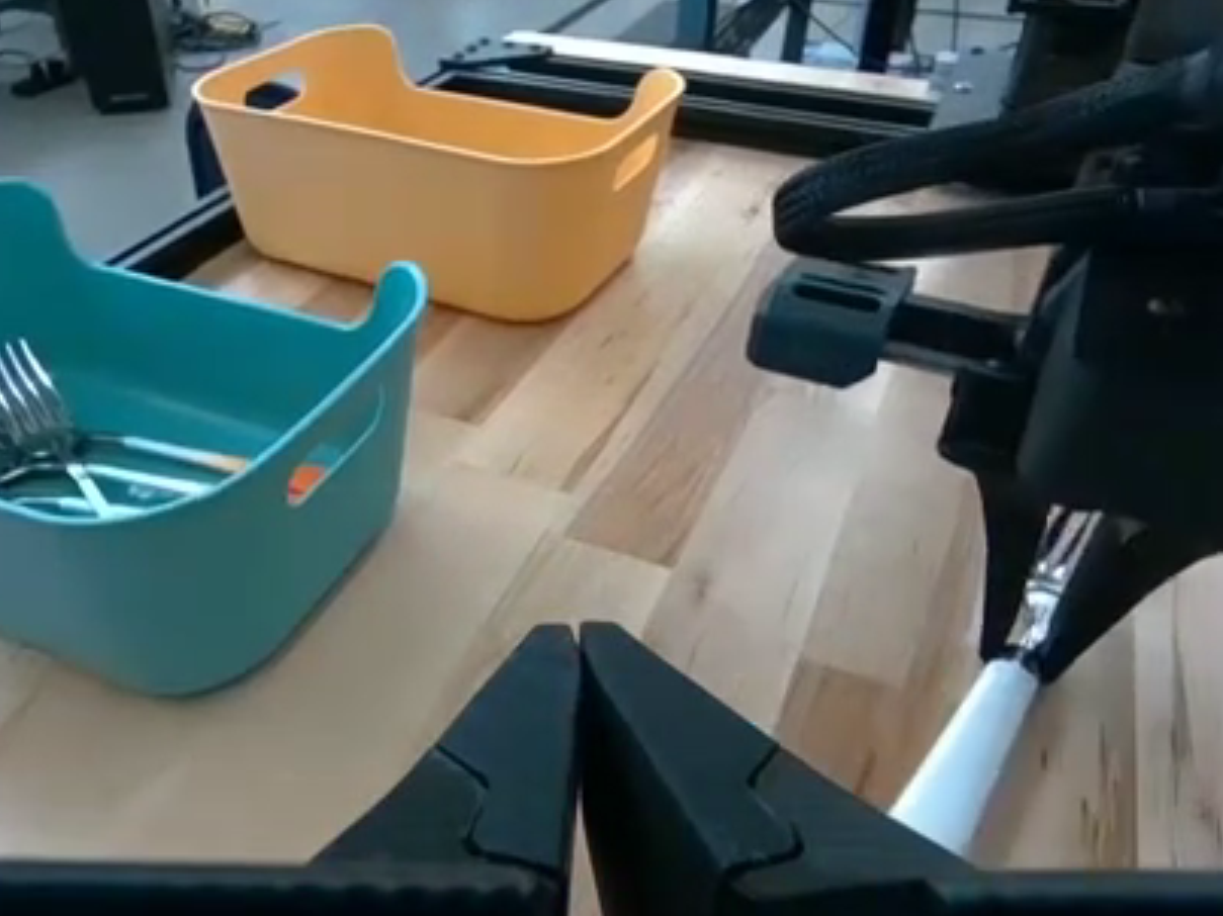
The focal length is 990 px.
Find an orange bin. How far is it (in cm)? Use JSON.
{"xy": [389, 171], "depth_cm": 39.7}
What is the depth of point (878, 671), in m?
0.274
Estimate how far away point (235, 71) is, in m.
0.465
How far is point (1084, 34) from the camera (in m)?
0.493
